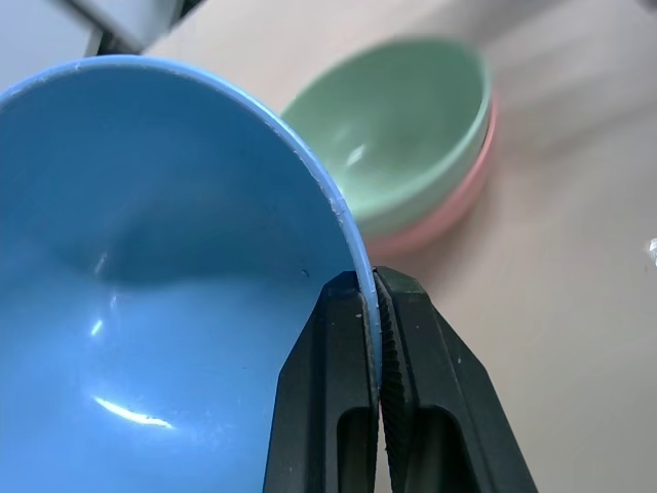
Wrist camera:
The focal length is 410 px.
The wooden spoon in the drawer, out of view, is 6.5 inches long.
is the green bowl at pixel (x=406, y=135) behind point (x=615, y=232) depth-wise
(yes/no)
Yes
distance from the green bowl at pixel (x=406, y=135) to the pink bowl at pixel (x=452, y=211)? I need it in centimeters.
9cm
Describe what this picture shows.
A black gripper holds the rim of a blue bowl, with a green bowl stacked in a pink one on a pale surface behind it.
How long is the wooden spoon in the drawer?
6.5 inches
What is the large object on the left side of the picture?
A blue bowl
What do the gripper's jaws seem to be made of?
They seem to be made of black plastic.
